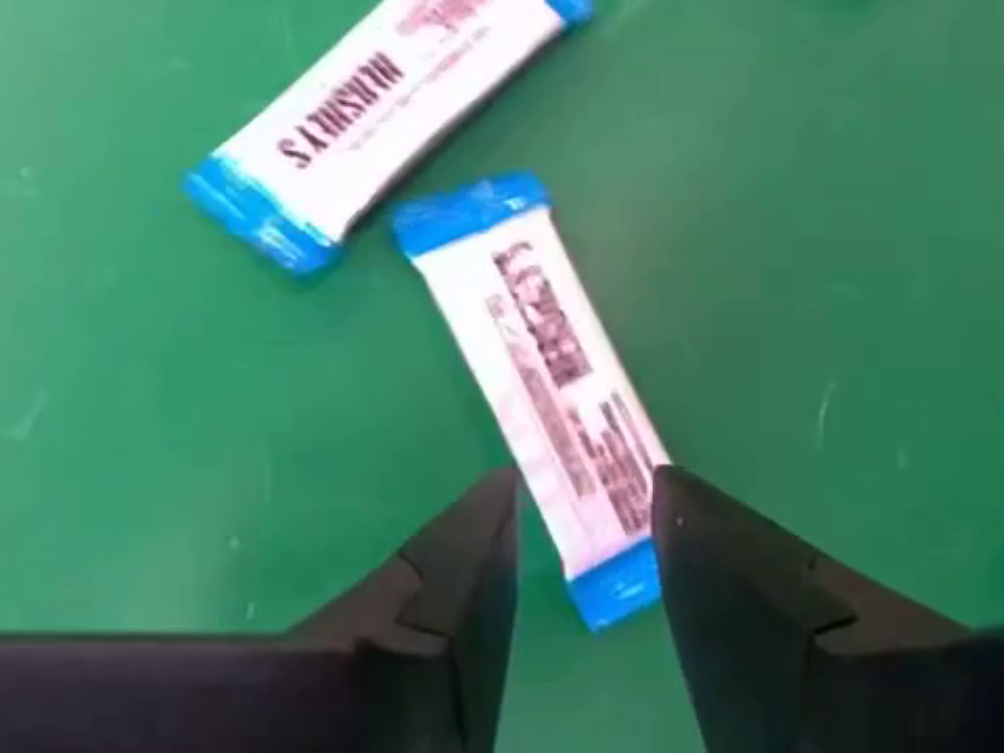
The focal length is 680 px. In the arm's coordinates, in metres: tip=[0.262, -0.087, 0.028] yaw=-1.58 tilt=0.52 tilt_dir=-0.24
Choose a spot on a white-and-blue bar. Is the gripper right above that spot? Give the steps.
White-and-blue bar: at (538, 388)
Spot straight below the gripper: (566, 498)
Offset right in the picture ≈ -0.006 m
Offset up in the picture ≈ 0.022 m
Picture right, in the arm's axes = (cos(yaw), sin(yaw)) = (cos(-1.58), sin(-1.58)) = (-0.009, -1.000)
Picture up, in the arm's axes = (-sin(yaw), cos(yaw)) = (1.000, -0.009)
Move = offset right × picture right + offset up × picture up = -0.006 × (-0.009, -1.000) + 0.022 × (1.000, -0.009) = (0.022, 0.006) m
Target = tip + move = (0.262, -0.087) + (0.022, 0.006) = (0.284, -0.081) m
Length of the move = √(0.022² + 0.006²) = 0.023 m
Lined up (within 0.02 m)? 0.023 ≥ 0.02, so no
